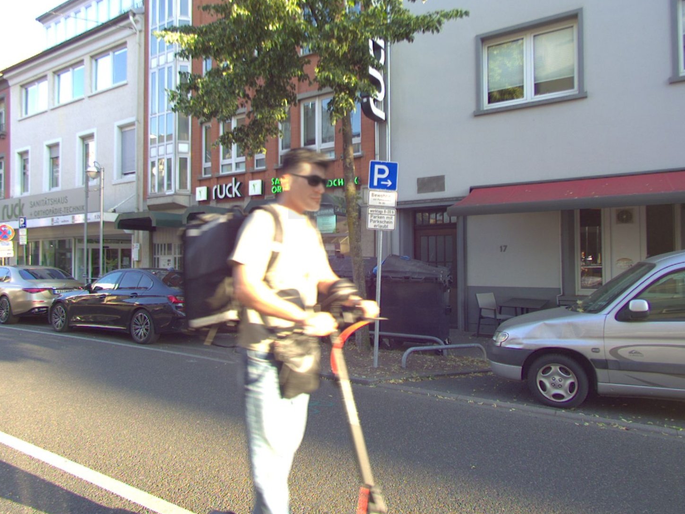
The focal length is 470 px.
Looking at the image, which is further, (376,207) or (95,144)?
(95,144)

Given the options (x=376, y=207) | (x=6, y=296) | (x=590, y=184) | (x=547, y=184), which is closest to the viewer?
(x=376, y=207)

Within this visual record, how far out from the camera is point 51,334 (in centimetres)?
982

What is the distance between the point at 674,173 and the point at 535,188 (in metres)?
2.11

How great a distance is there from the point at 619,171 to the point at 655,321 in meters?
5.09

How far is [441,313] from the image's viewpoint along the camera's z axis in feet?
25.9

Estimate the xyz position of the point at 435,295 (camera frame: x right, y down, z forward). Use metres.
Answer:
(1.53, 0.62, 7.93)

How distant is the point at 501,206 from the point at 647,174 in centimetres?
277

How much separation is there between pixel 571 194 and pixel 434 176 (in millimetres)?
3332

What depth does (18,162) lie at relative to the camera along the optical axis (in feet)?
66.2

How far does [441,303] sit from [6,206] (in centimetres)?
1836

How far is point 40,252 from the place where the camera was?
1884 centimetres

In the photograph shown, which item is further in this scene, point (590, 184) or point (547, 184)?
point (547, 184)

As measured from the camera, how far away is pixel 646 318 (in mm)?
4878

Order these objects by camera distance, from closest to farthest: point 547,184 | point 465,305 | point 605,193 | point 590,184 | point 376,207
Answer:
point 376,207
point 605,193
point 590,184
point 547,184
point 465,305

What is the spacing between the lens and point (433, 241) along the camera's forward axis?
10985mm

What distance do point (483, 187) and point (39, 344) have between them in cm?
921

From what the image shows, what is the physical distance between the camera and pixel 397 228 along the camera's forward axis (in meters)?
6.78

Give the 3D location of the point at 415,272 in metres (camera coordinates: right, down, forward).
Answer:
(1.23, 0.26, 8.10)

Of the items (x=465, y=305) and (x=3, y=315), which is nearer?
(x=465, y=305)

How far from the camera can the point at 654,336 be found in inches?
188

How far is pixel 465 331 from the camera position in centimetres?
1027

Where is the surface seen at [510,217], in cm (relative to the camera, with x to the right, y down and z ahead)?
(343, -78, 988)
